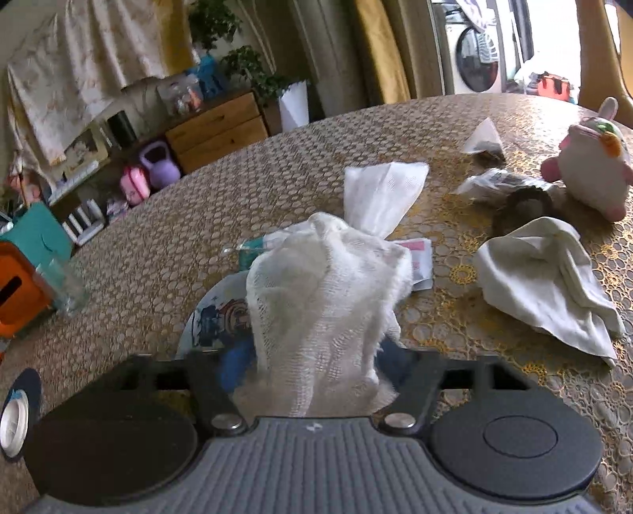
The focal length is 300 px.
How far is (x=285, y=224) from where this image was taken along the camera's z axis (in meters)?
0.296

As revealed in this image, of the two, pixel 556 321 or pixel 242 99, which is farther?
pixel 242 99

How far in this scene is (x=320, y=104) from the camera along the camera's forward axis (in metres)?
1.653

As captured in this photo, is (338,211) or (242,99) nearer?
(338,211)

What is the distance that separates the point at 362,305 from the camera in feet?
0.399

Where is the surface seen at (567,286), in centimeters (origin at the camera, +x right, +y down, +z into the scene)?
(17.3, 1.6, 14.6)

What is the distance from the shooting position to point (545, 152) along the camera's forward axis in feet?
0.929

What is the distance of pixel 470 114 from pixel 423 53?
122.3 centimetres

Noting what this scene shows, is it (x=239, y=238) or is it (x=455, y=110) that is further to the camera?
(x=455, y=110)

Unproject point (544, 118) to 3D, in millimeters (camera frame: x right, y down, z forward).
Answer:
(413, -259, 360)

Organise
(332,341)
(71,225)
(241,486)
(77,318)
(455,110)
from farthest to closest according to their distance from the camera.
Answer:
(71,225)
(455,110)
(77,318)
(332,341)
(241,486)

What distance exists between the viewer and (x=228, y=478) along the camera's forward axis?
0.044 m

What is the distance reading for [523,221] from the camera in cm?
19.2

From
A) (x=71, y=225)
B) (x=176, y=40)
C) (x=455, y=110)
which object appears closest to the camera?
(x=455, y=110)

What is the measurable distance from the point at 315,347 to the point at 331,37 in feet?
5.542

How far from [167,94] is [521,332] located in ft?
5.976

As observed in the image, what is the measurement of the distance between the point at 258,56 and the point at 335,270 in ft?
5.625

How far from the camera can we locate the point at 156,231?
0.375 m

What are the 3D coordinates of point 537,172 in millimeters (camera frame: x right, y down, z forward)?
(257, -104, 257)

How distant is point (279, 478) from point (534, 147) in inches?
17.49

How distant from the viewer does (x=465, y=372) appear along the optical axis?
0.077 meters

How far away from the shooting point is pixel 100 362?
22.1cm

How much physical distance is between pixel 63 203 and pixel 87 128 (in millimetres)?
457
